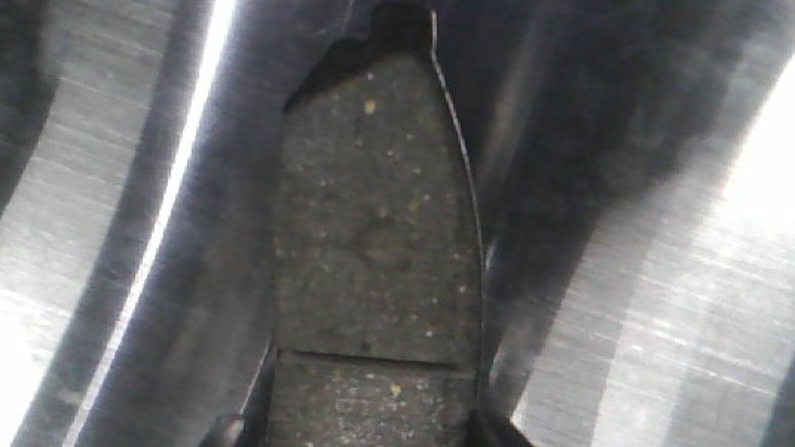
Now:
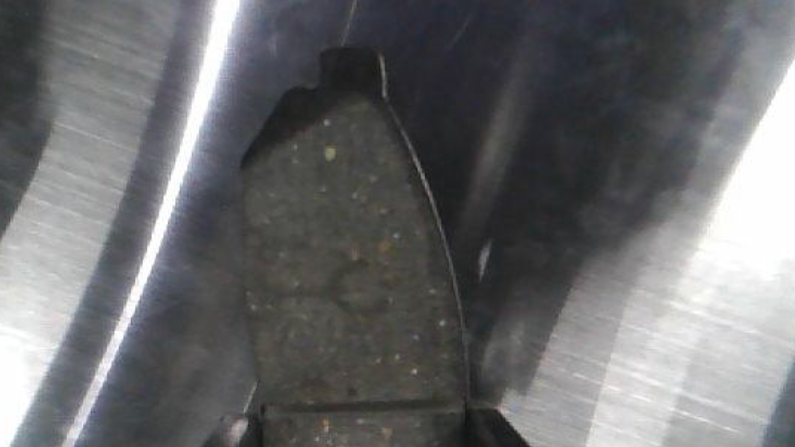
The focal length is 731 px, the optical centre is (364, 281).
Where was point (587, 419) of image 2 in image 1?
[608, 380]
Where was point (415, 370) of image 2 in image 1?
[430, 332]
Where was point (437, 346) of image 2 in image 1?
[455, 311]
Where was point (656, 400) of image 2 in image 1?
[681, 360]
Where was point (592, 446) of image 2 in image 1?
[613, 408]
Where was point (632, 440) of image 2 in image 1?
[656, 402]
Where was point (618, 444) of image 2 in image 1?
[642, 407]
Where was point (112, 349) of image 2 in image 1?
[118, 314]
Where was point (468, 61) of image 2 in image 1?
[484, 1]
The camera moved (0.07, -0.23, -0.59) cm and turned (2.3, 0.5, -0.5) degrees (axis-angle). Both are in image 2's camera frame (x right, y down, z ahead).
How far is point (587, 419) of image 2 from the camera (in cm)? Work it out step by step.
In image 1: (608, 380)
Lens distortion: small
Without the rotation = (608, 380) rotated by (-2.3, -0.5, 0.5) degrees = (601, 412)
Disparity in x = 601 - 587 = 14 px
Pixels from centre = 601 - 364 = 237 px
Depth = (focal length * move right - pixels from centre * move ahead) / disparity = (731 * 0.07 - 237 * (-0.59)) / 14 = (51.17 - (-139.83)) / 14 = 191 / 14 = 13.6 cm
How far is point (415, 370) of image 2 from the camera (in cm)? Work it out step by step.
In image 1: (430, 332)
Lens distortion: small
Without the rotation = (430, 332) rotated by (-2.3, -0.5, 0.5) degrees = (423, 362)
Disparity in x = 423 - 415 = 8 px, too small to triangulate
Depth by eye ~ 11.5 cm
